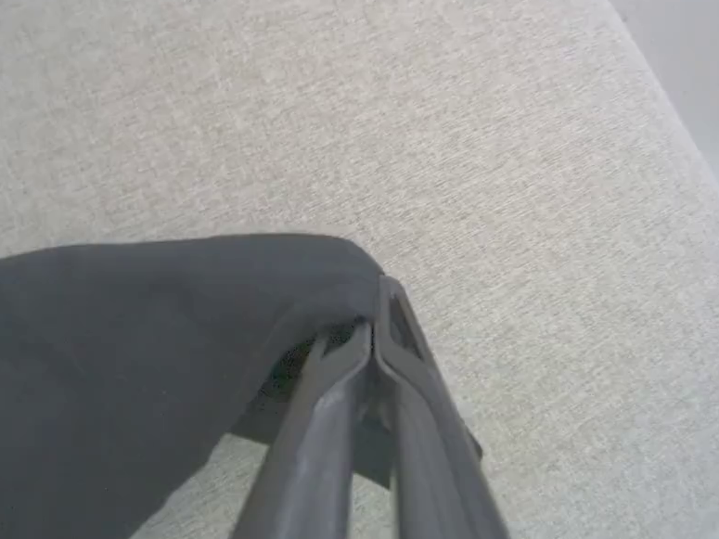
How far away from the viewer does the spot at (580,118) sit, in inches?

8.1 inches

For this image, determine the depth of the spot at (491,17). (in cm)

20.7 centimeters

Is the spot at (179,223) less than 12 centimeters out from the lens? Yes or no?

no

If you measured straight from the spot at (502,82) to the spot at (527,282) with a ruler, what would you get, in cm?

9.1 centimeters

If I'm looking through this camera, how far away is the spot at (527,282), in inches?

7.6 inches

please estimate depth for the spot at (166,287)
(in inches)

6.5 inches

